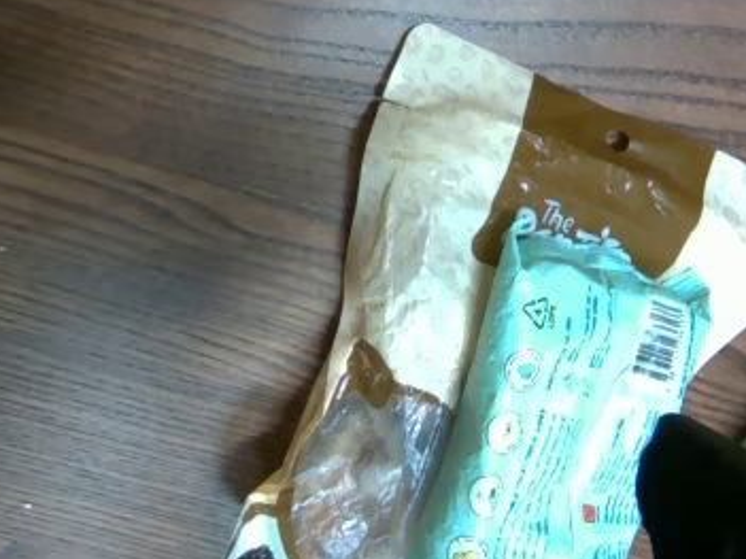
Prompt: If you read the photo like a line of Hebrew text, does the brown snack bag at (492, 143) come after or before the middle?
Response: Before

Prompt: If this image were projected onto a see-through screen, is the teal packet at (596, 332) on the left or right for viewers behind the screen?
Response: Left

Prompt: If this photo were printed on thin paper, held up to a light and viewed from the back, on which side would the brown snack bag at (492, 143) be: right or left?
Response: Left

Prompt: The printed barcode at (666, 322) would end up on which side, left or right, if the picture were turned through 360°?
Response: Right

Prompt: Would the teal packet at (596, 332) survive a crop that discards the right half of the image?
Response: No

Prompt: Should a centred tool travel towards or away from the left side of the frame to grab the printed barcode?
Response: Away from

